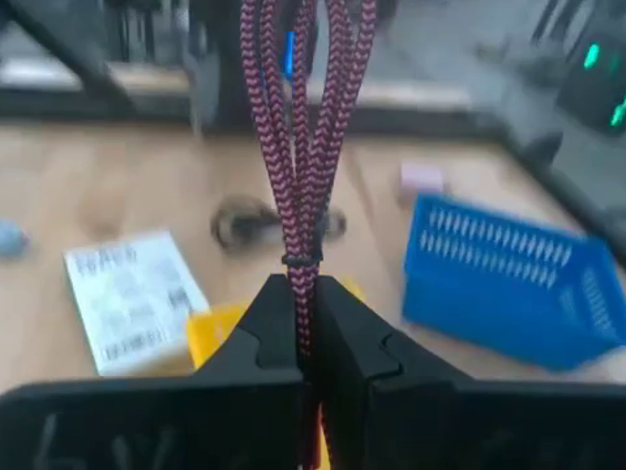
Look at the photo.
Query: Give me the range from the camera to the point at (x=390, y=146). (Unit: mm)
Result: Maybe 564 mm.
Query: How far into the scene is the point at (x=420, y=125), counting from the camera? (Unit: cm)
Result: Approximately 59.0 cm.
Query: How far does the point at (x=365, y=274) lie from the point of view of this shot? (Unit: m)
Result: Its depth is about 0.374 m.
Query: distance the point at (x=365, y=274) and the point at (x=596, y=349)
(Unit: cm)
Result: My estimate is 16.6 cm.
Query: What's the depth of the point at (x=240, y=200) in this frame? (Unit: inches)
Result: Somewhere near 16.8 in.
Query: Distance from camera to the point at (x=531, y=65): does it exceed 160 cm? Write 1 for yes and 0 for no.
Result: 1
